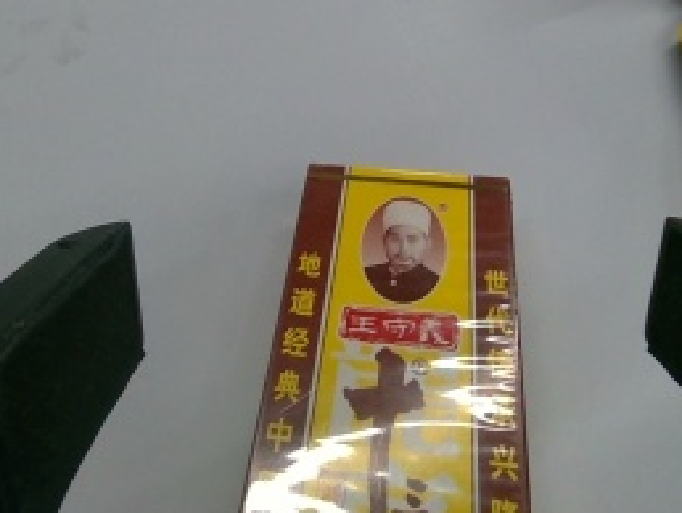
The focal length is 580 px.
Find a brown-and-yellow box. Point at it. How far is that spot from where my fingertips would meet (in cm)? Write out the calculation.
Where the fingertips would meet: at (382, 249), depth ~ 11.4 cm
Brown-and-yellow box: at (389, 448), depth ~ 12.2 cm
Forward = object depth - fingertip depth = 12.2 - 11.4 = 0.8 cm
Right of the fingertips ~ 0.2 cm
Down from the fingertips ~ 4.3 cm
Total distance = sqrt(forward**2 + right**2 + down**2) = sqrt(0.8**2 + 0.2**2 + 4.3**2) = 4.4 cm
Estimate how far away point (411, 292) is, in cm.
14.4
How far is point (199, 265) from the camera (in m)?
0.179
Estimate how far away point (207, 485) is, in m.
0.141
